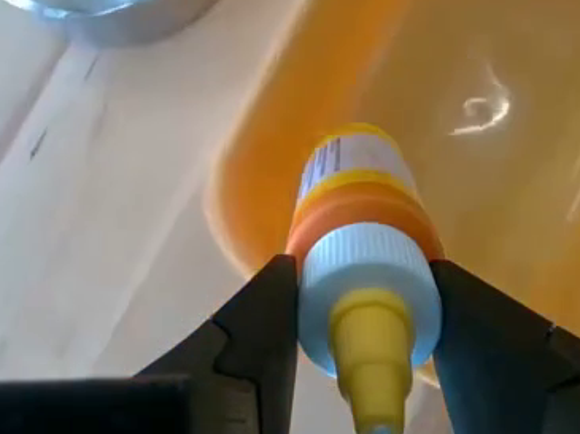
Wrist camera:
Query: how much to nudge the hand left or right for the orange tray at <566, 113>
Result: Right: 9.5 centimetres
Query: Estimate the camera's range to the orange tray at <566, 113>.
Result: 22.9 centimetres
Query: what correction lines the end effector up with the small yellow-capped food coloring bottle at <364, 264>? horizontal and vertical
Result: Left: 0.4 centimetres; up: 1.2 centimetres
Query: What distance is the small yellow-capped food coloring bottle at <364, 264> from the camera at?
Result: 9.3 centimetres
